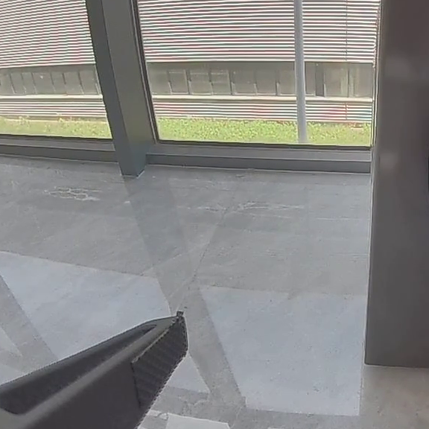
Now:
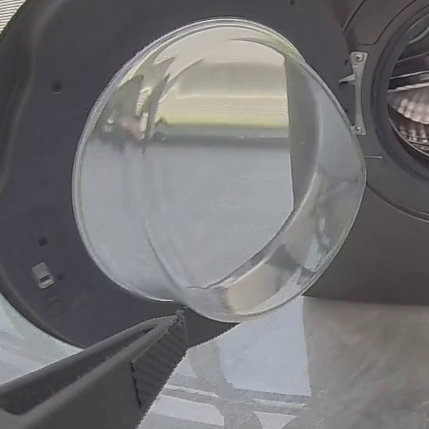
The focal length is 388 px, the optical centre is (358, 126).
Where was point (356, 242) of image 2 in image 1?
out of view
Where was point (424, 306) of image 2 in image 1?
out of view
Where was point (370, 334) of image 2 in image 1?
out of view
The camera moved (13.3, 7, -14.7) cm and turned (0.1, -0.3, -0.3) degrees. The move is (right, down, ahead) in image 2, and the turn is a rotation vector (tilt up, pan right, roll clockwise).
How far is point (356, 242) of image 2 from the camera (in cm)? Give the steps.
Match in image 1: out of view, so can't triangulate
Depth by eye ≈ 69.3 cm
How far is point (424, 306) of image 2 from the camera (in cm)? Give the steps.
Match in image 1: out of view, so can't triangulate
Depth by eye ≈ 76.1 cm
